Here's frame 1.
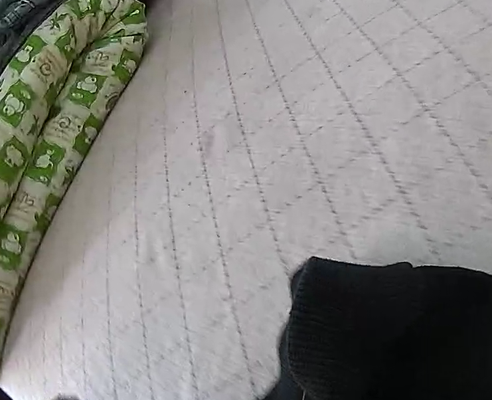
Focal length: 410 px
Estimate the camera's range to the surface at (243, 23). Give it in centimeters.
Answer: 34.5
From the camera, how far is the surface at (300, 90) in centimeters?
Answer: 24.0
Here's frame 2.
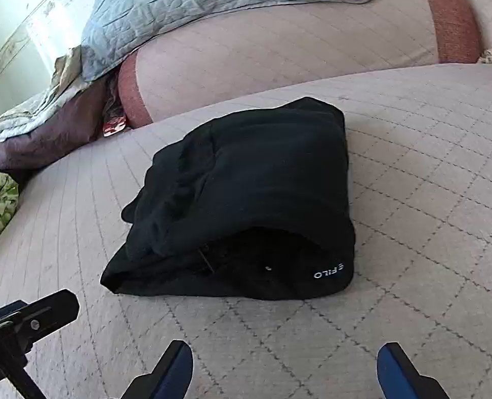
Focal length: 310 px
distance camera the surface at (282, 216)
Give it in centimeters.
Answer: 15.2
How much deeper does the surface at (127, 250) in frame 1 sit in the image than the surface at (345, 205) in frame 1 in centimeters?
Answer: 9.2
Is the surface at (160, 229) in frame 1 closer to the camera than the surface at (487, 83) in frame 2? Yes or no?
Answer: yes
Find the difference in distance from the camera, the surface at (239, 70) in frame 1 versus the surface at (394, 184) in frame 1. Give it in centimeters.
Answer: 13.3
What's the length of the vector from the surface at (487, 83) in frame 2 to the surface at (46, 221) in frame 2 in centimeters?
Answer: 70.8
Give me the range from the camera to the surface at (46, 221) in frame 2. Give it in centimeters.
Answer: 43.9
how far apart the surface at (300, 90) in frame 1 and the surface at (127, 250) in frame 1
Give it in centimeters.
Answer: 14.9
